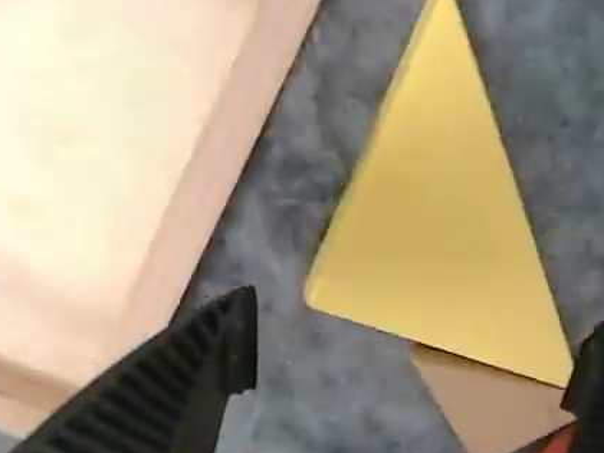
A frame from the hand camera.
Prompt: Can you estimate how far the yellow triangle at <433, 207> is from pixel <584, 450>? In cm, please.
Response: 5.9 centimetres

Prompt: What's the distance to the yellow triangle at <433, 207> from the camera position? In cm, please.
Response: 13.4 centimetres

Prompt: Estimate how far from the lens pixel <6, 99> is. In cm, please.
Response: 13.2 centimetres

